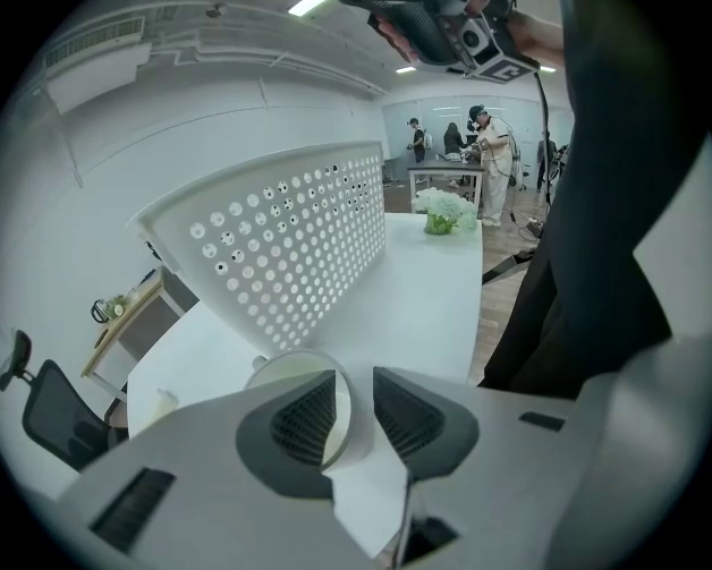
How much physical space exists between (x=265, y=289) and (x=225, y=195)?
85mm

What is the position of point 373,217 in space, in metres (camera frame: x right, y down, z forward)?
(0.030, -0.116, 0.279)

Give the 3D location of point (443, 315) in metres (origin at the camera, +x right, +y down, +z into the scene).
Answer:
(0.121, 0.042, 0.220)

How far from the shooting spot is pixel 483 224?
1912 millimetres

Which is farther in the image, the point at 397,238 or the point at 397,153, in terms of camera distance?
the point at 397,153

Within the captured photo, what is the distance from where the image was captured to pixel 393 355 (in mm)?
194

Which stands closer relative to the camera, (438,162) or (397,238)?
(397,238)

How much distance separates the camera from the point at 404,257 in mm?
336

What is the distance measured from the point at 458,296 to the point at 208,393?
400 millimetres

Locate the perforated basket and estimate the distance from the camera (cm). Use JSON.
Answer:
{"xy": [288, 249], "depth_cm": 15.6}

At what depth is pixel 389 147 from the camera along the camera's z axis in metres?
4.507

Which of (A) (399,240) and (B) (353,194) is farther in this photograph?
(A) (399,240)

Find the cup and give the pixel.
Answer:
(353,437)

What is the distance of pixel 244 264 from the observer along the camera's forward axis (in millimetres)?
123

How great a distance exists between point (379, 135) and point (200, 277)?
6.223m

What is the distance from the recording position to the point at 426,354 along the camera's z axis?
18.5 cm

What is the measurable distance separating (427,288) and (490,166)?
237.4 centimetres

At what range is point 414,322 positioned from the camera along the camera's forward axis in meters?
0.222

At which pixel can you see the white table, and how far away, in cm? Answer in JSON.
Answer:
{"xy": [417, 301], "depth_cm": 24.7}

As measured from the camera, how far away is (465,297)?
234 mm
